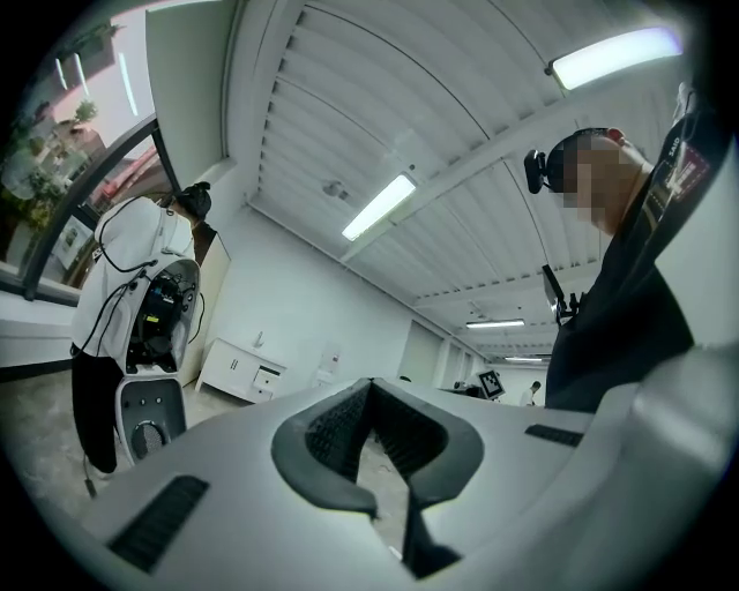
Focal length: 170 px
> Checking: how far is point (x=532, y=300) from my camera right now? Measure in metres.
2.521 m
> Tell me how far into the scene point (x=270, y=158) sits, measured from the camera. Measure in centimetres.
187.2 cm
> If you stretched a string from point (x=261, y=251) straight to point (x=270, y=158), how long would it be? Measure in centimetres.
150.8 cm
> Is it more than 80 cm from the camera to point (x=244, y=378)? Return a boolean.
true
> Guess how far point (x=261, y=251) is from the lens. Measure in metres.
2.735 m
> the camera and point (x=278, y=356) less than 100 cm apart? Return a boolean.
false
